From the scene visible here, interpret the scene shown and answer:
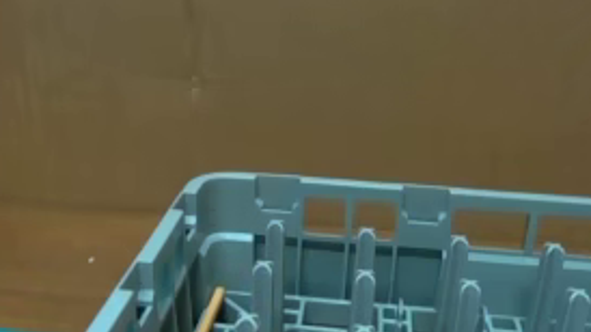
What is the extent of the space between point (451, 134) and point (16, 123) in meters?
0.39

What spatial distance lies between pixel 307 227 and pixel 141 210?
242 millimetres

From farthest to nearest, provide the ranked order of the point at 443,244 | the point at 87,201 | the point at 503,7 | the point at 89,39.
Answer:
the point at 87,201, the point at 89,39, the point at 503,7, the point at 443,244

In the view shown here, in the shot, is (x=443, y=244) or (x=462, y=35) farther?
(x=462, y=35)

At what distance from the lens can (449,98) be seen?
58.2cm

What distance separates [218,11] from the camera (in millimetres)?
581

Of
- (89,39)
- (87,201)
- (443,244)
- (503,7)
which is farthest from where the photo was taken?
(87,201)

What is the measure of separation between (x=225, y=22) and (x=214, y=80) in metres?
0.05

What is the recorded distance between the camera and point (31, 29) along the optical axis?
60.3 centimetres

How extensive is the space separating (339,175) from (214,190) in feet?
0.61

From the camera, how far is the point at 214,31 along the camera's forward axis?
0.59 metres

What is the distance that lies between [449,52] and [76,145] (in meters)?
0.34

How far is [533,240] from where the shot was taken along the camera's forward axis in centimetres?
44.0

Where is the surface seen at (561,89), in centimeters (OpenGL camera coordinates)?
(21.0, 5.9, -56.9)

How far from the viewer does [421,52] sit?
0.57 metres

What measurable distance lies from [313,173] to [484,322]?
22.2 centimetres

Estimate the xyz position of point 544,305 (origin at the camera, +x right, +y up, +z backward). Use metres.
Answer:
(0.153, -0.086, -0.430)

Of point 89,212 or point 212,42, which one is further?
point 89,212

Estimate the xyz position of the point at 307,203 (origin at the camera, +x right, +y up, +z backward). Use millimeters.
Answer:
(7, -26, -464)

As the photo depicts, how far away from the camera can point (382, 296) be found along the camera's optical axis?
0.46m

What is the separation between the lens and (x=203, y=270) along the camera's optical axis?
44.2cm

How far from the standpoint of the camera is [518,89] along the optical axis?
574 mm
